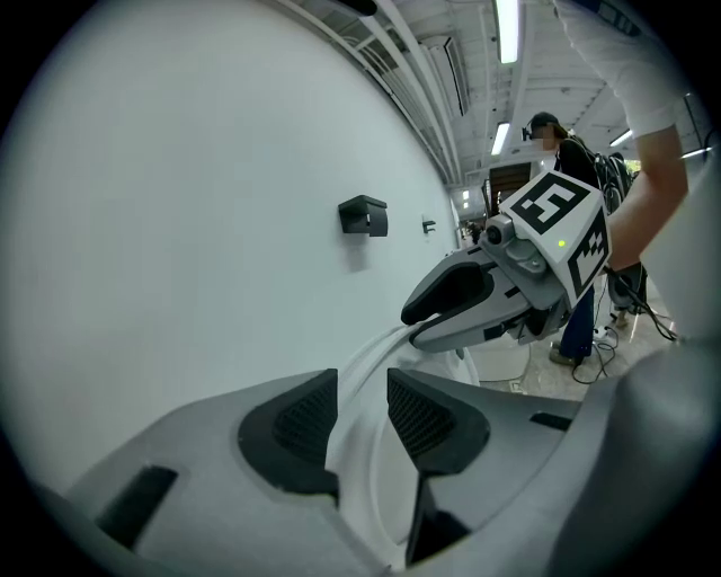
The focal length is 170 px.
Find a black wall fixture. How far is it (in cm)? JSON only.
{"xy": [364, 215], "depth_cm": 52.4}
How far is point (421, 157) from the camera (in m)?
1.939
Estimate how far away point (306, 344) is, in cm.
42.3
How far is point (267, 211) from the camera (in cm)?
35.6
